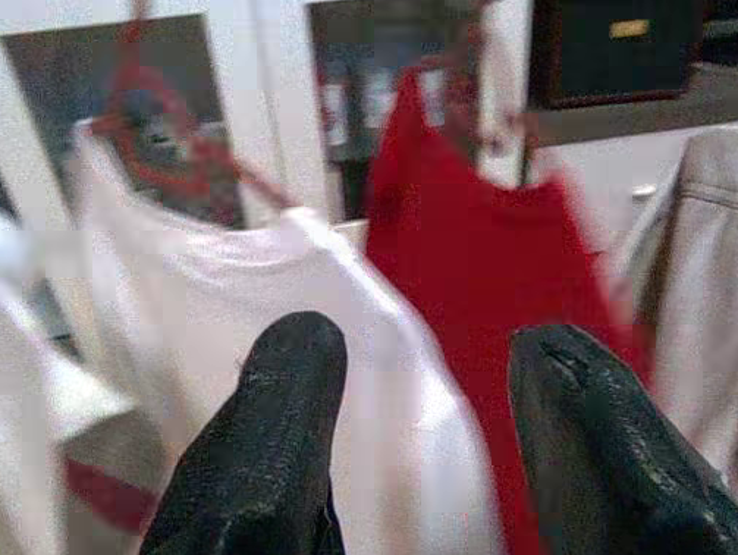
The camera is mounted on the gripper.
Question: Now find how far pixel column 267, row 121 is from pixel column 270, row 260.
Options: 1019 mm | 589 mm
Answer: 589 mm

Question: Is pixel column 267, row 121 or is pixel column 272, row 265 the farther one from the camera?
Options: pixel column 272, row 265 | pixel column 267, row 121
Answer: pixel column 267, row 121

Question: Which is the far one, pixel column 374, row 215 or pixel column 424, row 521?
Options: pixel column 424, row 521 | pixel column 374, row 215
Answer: pixel column 374, row 215

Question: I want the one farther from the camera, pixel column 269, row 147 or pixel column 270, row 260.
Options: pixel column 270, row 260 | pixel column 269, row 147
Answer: pixel column 269, row 147

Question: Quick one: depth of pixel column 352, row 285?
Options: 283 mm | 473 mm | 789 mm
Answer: 283 mm

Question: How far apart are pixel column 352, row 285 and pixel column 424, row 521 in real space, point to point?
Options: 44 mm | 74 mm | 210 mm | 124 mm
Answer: 124 mm

